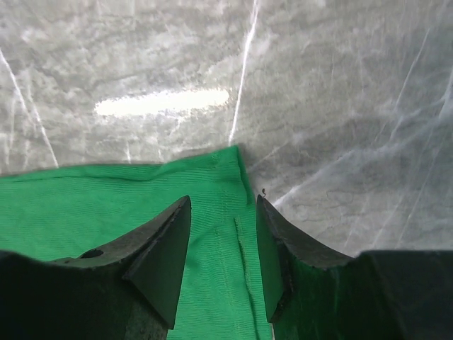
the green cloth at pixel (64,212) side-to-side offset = Left: 131 millimetres.
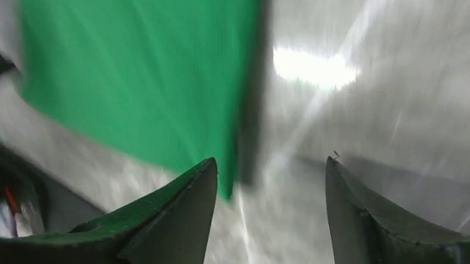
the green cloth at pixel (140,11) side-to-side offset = Left: 64 millimetres.
